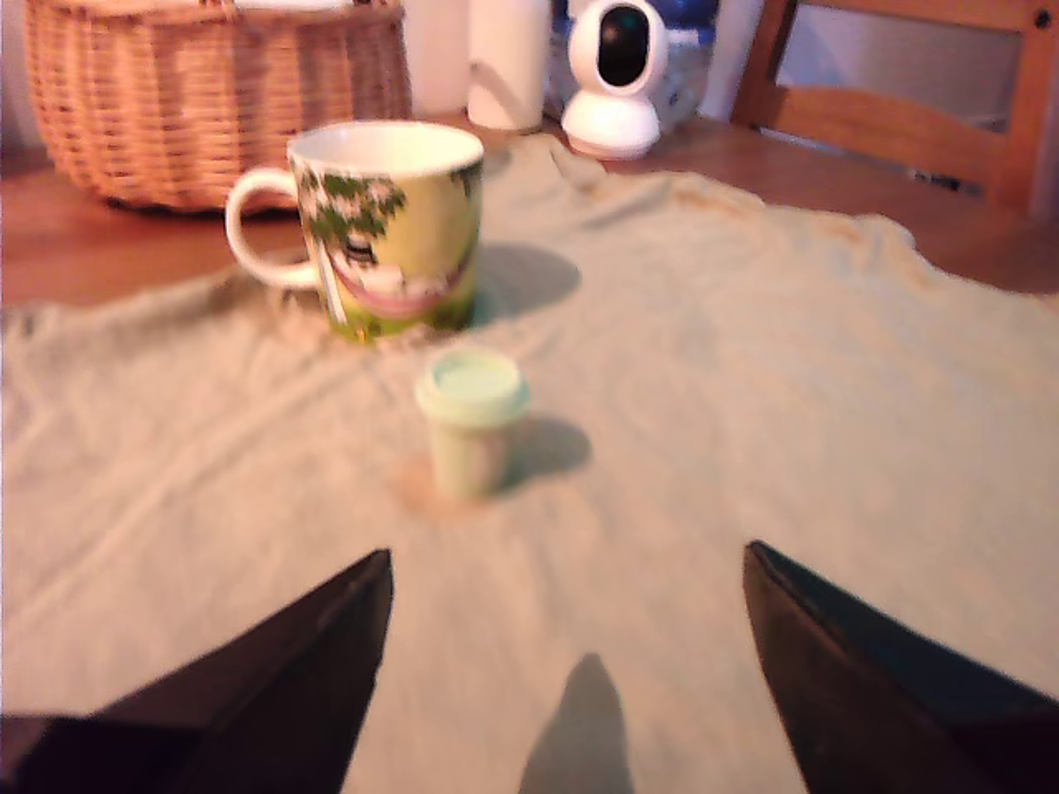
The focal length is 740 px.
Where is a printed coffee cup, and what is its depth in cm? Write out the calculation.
Pixel: (384, 225)
Endpoints: (227, 232), (479, 232)
Span in pixels = 479 - 227 = 252 px
Actual span ≈ 10.6 cm
Distance = focal length * actual span / span in pixels = 740 * 10.6 / 252 = 31.1 cm
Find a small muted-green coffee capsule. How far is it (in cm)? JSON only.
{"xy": [472, 422], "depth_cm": 22.2}
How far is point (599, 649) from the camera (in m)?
0.20
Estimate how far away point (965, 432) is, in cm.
29.6
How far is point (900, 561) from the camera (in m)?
0.23
